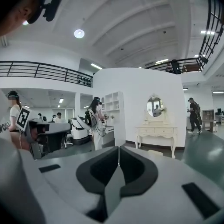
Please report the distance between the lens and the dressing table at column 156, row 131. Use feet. 4.1 ft
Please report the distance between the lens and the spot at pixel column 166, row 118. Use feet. 4.6 ft
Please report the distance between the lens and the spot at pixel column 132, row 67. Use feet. 6.9 ft
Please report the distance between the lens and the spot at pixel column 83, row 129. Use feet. 8.6 ft
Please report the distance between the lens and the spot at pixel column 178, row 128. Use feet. 3.9 ft
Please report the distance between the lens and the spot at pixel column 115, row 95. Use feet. 7.7 ft
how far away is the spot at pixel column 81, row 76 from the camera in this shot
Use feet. 11.6 ft
